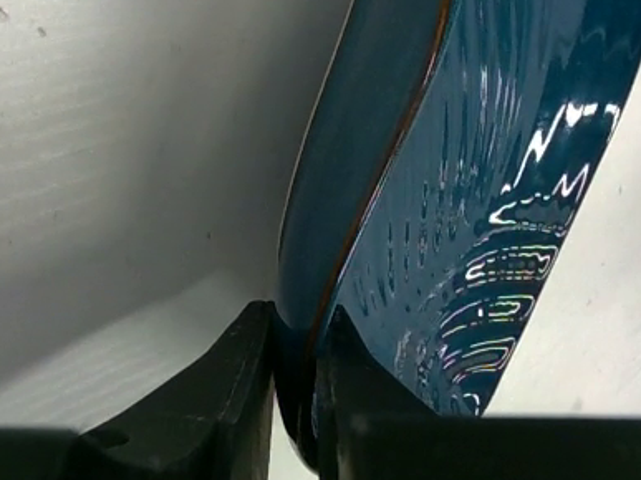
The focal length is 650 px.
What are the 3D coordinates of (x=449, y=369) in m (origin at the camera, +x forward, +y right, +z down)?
(0.218, 0.044, 0.044)

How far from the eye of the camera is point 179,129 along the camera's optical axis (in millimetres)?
140

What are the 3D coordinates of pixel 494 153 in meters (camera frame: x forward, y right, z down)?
(0.190, 0.051, -0.026)

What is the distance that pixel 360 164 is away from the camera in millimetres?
109

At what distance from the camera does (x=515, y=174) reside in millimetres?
200

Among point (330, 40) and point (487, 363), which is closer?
point (330, 40)

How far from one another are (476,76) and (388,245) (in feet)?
0.165

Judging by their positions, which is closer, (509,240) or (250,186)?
(250,186)

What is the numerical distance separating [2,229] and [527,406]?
29.2 centimetres

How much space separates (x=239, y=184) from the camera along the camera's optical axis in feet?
0.512

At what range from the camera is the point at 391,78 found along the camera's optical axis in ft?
0.348

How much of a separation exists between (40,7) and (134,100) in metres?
0.025

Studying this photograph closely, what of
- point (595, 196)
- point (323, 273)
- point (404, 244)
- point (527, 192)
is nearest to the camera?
point (323, 273)

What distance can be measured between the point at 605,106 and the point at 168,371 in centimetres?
15.2

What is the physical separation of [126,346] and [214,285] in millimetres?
26

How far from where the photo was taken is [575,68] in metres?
0.188

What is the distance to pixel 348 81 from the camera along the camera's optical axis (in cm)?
11.4

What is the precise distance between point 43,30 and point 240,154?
52 millimetres

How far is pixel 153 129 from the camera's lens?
5.33 inches

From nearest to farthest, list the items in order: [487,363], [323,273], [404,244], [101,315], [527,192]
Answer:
[323,273] < [101,315] < [404,244] < [527,192] < [487,363]

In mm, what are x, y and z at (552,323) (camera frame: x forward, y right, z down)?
(321, 115, 42)

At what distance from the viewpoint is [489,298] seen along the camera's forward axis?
0.219m

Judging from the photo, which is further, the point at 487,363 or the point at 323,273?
the point at 487,363
